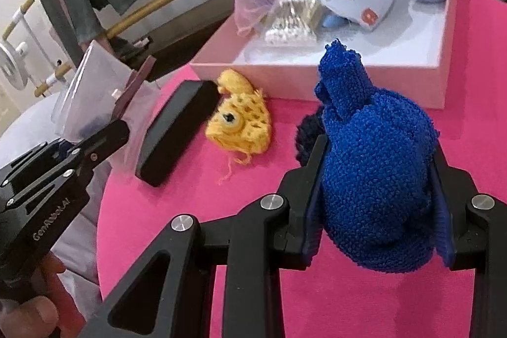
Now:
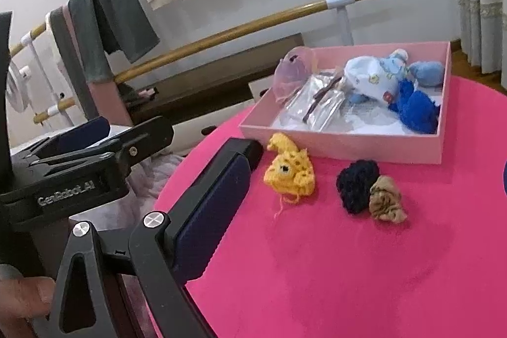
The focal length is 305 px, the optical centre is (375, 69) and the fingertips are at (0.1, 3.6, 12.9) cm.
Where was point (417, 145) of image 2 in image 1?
[409, 80]
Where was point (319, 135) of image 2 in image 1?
[284, 69]
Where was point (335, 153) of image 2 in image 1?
[301, 93]
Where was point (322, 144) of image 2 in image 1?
[285, 81]
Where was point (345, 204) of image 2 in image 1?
[301, 167]
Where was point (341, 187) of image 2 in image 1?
[298, 143]
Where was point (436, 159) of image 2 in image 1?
[437, 101]
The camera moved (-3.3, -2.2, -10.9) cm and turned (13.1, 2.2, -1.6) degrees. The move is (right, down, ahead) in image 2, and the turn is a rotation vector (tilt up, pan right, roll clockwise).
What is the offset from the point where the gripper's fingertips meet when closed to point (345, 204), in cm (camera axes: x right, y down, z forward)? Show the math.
In image 1: (301, 167)
Lens distortion: significant, but it mostly cancels in the depth
Corrected for the turn = (301, 167) rotated by (-13.1, -2.2, 1.6) degrees = (275, 251)
Disparity in x = 275 - 345 = -70 px
Pixels from centre = 275 - 375 = -100 px
Depth = (focal length * move right - pixels from centre * move ahead) / disparity = (305 * (-3.3) - (-100) * (-10.9)) / (-70) = (-1006.5 - 1090) / (-70) = -2096.5 / (-70) = 29.9 cm
Right of the camera ≈ -3.1 cm
Down from the camera ≈ 14.3 cm
Offset = (right, down, depth) - fingertips = (-3.1, 14.3, 29.9) - (0.1, 3.6, 12.9) = (-3.2, 10.7, 17.0) cm
Between the fingers? no
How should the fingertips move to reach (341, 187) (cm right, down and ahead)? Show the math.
In image 1: (298, 143)
Lens distortion: small
Corrected for the turn = (298, 143) rotated by (-13.1, -2.2, 1.6) degrees = (275, 221)
Disparity in x = 275 - 341 = -66 px
Pixels from centre = 275 - 375 = -100 px
Depth = (focal length * move right - pixels from centre * move ahead) / disparity = (305 * (-3.3) - (-100) * (-10.9)) / (-66) = (-1006.5 - 1090) / (-66) = -2096.5 / (-66) = 31.8 cm
Right of the camera ≈ -3.8 cm
Down from the camera ≈ 13.0 cm
Offset = (right, down, depth) - fingertips = (-3.8, 13.0, 31.8) - (0.1, 3.6, 12.9) = (-3.9, 9.4, 18.9) cm
Between the fingers? no
